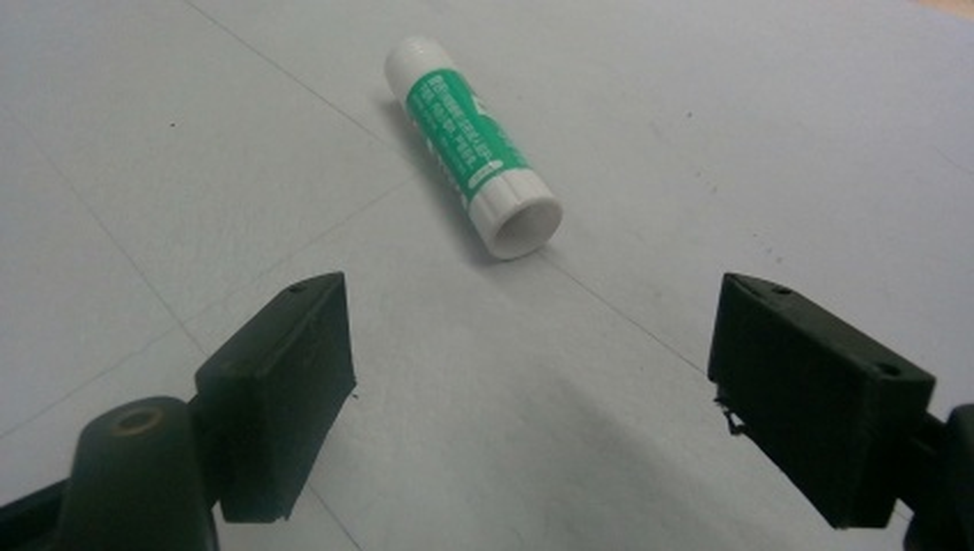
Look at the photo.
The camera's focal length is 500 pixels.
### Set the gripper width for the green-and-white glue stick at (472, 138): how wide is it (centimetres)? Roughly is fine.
2 centimetres

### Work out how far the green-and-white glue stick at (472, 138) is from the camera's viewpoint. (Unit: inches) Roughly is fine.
6 inches

